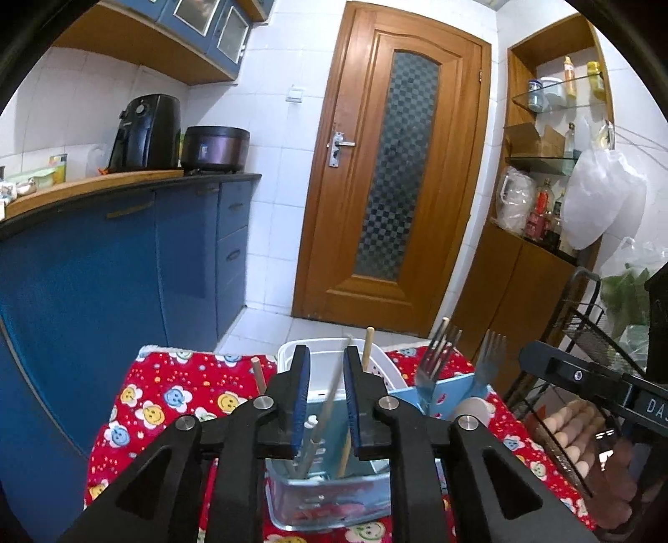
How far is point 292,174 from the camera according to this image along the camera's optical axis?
120.9 centimetres

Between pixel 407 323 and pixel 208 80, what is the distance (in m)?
1.818

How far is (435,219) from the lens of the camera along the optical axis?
124.9cm

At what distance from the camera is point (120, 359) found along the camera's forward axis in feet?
1.488

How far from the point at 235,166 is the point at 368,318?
1080 mm

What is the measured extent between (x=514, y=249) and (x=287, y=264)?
114.1 centimetres

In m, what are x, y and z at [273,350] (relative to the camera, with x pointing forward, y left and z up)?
(1.240, 0.277, -0.321)

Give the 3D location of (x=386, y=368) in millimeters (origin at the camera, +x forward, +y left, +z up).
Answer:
(292, -68, -98)

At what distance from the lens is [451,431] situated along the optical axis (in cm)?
6.5

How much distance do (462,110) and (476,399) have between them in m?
1.451

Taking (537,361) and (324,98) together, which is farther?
(324,98)

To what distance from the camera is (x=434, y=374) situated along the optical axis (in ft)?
0.535

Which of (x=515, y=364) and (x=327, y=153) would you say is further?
(x=327, y=153)

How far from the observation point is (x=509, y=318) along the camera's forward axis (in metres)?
0.839

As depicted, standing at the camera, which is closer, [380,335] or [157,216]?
[157,216]

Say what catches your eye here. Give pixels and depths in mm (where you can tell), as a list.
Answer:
- red smiley-face cloth (167, 401): 255 mm
- wooden door (388, 167): 1161 mm
- wire rack (593, 326)
- light-blue utensil holder (317, 497): 115 mm
- white plastic basket (330, 364): 319 mm

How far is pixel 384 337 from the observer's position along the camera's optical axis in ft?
4.896

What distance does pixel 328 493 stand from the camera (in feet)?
0.371
